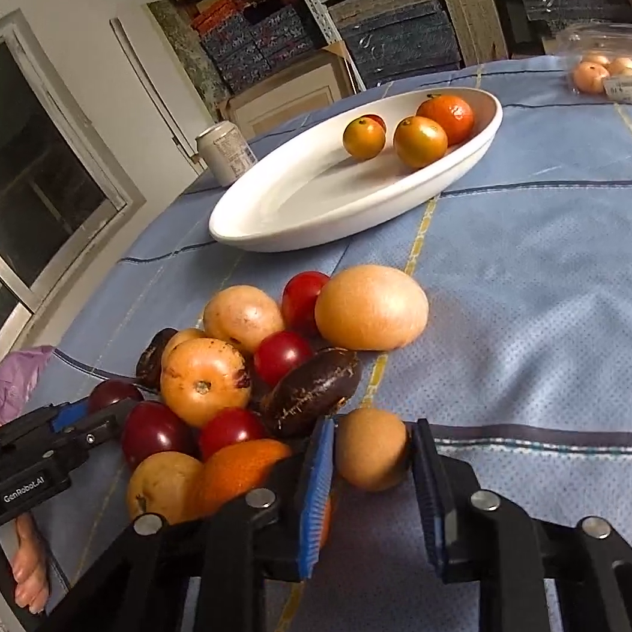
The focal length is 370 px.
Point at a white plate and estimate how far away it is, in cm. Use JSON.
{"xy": [304, 195], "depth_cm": 30.6}
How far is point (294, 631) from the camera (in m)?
0.10
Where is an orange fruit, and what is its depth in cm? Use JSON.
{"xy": [421, 141], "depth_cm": 22.6}
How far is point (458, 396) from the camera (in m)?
0.14
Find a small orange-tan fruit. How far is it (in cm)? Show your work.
Location: (371, 436)
Endpoints: (369, 491), (372, 408)
Span in pixels = sqrt((372 - 369)**2 + (491 - 408)**2) = 83 px
Physical span ~ 2.7 cm
Depth = focal length * physical span / span in pixels = 370 * 2.7 / 83 = 12.0 cm
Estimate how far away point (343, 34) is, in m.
1.02
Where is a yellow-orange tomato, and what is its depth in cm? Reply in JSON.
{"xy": [364, 138], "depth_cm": 28.2}
